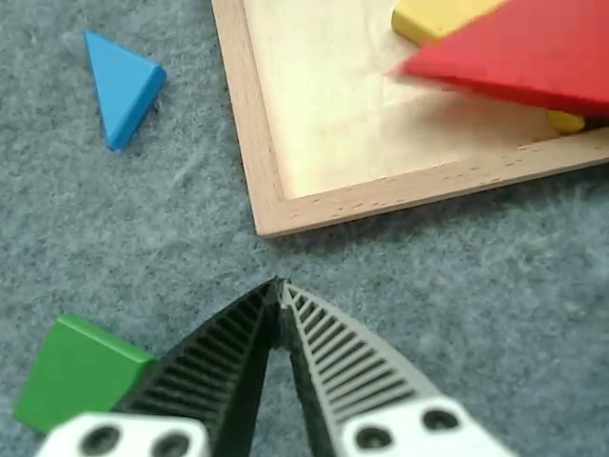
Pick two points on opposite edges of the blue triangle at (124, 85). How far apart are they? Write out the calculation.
Physical size ≈ 2.3 cm
Edge pixels: (97, 91), (165, 77)
Size in pixels = sqrt((165 - 97)^2 + (91 - 77)^2) = 69 px
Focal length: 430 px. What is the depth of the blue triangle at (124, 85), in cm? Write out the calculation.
Distance from the camera = focal length * physical size / size in pixels = 430 * 2.3 / 69 = 14.3 cm
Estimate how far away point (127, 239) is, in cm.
15.0
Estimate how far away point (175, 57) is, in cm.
15.8
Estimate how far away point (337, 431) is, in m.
0.075
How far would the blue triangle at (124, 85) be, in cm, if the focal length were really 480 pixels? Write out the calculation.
Distance from the camera = focal length * physical size / size in pixels = 480 * 2.3 / 69 = 16.0 cm
